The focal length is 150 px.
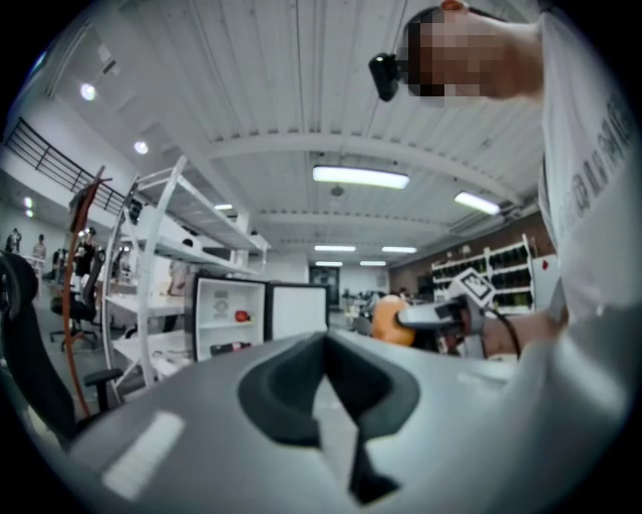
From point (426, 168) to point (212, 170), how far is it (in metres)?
2.979

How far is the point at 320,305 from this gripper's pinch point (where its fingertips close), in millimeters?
894

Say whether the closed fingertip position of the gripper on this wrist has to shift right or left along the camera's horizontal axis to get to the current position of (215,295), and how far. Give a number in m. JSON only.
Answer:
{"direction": "left", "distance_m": 0.658}

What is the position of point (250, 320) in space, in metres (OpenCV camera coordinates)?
(-0.437, 0.396, 0.832)

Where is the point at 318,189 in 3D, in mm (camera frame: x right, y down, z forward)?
(-56, -1152, 2468)

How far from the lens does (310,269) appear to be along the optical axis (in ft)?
17.435

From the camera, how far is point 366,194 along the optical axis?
2555 mm

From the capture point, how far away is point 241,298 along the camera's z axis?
932 mm

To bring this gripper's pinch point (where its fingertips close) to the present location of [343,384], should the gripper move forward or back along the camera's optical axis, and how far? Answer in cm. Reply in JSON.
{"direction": "back", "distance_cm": 3.1}

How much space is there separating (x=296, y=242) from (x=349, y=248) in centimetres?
172.1

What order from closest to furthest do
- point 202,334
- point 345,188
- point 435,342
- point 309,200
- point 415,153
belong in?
1. point 435,342
2. point 202,334
3. point 415,153
4. point 345,188
5. point 309,200

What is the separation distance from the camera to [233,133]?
1.308 metres

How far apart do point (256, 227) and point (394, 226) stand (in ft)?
11.382

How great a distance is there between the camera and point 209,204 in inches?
41.01

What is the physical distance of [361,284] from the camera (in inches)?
206.82

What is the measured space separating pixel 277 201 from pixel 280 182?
0.580 metres

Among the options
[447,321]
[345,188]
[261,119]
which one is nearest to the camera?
[447,321]

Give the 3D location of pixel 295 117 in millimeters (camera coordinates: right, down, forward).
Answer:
(-272, -1432, 1228)

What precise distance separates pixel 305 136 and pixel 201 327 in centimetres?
191.2

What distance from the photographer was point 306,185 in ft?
7.739

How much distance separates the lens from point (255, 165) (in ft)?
6.159

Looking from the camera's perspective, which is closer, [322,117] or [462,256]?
[322,117]

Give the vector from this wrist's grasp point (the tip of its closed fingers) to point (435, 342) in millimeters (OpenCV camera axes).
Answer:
(176, 86, 79)

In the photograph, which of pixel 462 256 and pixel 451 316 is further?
pixel 462 256

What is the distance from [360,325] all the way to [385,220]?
2.451m

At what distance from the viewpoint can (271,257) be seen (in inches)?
209.19

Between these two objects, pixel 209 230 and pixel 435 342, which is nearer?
pixel 435 342
